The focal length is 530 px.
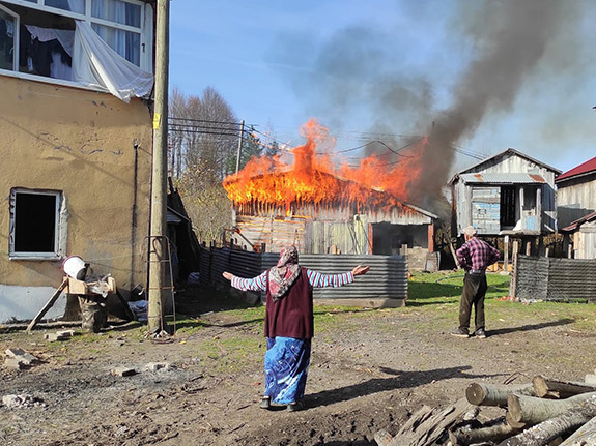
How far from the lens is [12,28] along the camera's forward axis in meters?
10.3

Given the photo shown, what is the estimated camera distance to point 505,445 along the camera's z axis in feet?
12.4

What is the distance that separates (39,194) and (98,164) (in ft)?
3.94

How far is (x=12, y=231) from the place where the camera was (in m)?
9.82

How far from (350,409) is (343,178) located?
66.9 ft

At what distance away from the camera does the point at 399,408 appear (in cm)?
546

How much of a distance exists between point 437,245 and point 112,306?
24.3 metres

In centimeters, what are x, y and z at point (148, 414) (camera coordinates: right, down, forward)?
(-147, 189, 528)

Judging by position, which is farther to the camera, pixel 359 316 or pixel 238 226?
pixel 238 226

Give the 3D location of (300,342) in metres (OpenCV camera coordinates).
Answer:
(0.02, 1.24, 5.50)

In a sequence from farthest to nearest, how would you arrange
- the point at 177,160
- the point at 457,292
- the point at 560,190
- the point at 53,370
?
the point at 177,160 → the point at 560,190 → the point at 457,292 → the point at 53,370

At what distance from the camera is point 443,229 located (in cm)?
3176

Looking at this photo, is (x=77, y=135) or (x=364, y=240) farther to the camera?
(x=364, y=240)

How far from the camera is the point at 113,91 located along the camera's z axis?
10.6 meters

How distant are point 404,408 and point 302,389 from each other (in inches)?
42.6

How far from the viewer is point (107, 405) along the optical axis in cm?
560

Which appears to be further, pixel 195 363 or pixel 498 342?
pixel 498 342

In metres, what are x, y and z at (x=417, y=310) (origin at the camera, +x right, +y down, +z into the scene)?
(2.88, 2.13, 12.72)

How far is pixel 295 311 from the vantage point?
18.1 ft

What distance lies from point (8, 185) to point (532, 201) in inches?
1088

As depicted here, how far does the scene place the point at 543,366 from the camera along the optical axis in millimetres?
7352

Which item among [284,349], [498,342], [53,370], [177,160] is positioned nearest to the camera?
[284,349]

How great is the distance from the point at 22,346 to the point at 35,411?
3.38m
